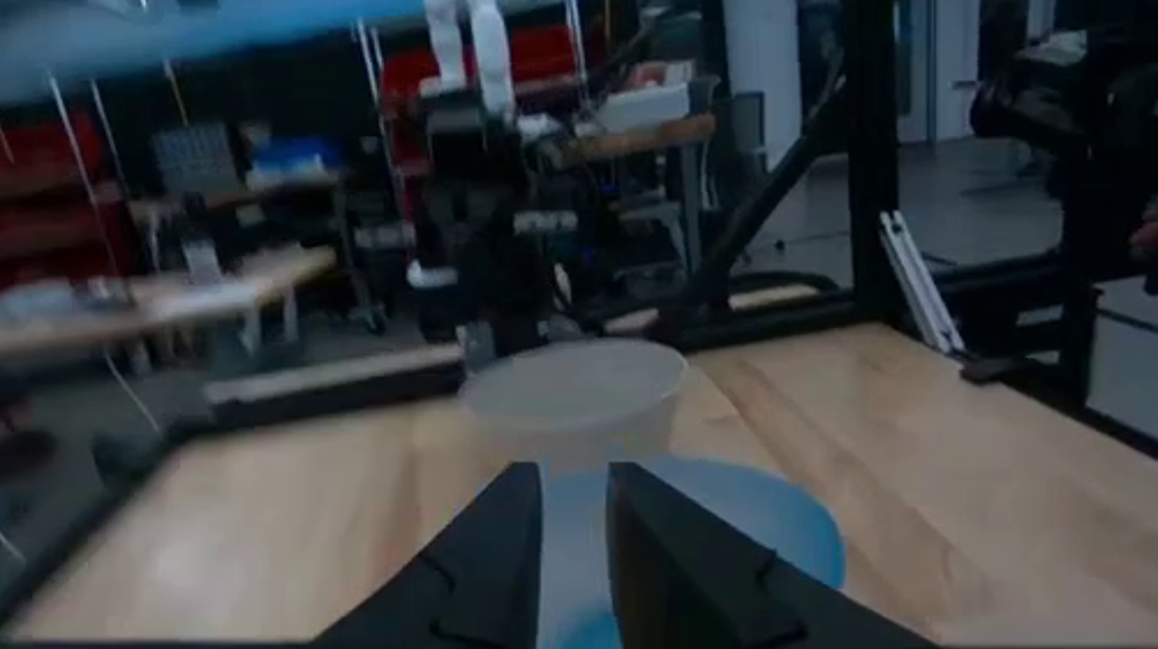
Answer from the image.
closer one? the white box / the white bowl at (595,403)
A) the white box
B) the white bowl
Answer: B
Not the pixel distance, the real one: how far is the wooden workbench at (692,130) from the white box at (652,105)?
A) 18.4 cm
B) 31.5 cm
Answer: A
